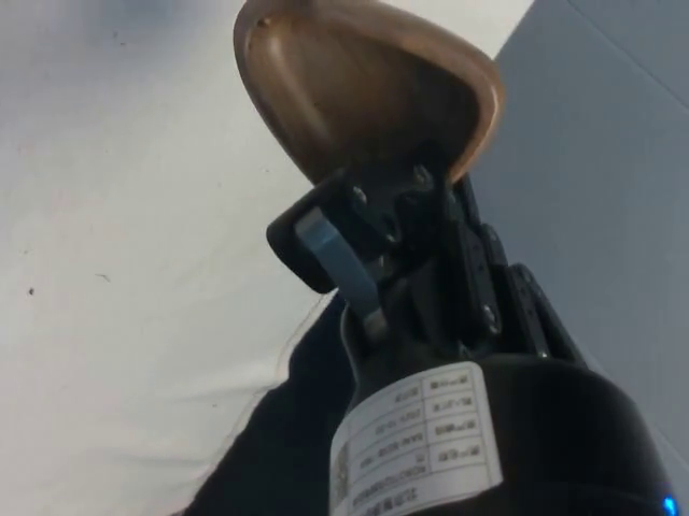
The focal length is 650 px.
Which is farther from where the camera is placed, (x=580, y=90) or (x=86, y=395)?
(x=580, y=90)

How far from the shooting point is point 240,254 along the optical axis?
0.489 meters

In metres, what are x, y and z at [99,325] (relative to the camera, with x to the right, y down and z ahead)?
(-0.169, 0.038, 0.452)

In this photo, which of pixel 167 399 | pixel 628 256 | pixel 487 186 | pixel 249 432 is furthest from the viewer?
pixel 487 186

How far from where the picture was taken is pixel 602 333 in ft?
3.743

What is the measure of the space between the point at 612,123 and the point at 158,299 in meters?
0.826

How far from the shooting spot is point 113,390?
544 mm

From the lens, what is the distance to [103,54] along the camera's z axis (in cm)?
28.0

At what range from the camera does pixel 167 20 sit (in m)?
0.286

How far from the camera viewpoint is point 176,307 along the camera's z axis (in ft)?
1.625

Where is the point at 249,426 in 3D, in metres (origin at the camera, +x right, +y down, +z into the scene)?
(-0.130, 0.209, 0.875)

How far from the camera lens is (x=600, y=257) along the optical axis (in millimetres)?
1109

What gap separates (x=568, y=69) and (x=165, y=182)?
2.825 ft

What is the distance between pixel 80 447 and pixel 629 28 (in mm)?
917

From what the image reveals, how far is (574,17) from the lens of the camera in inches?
40.19

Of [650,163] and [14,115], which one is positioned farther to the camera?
[650,163]

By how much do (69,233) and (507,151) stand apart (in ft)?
3.072
